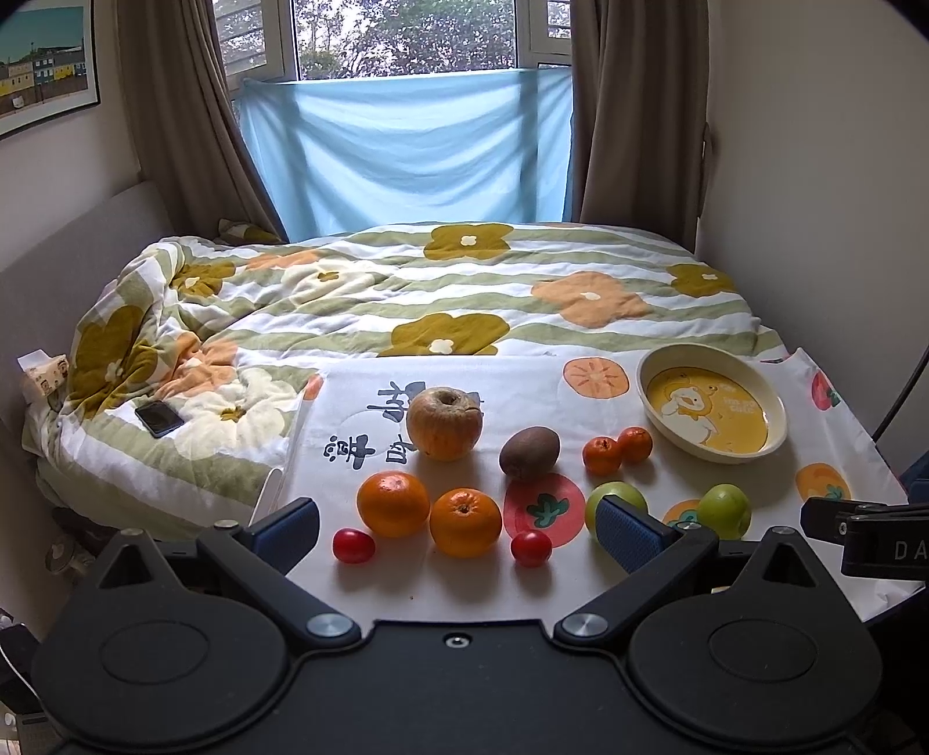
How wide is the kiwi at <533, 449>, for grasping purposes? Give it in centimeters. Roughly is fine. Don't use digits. six centimetres
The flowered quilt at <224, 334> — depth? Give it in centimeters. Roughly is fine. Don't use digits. one hundred two centimetres
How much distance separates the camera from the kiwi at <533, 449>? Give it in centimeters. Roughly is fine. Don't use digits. forty centimetres
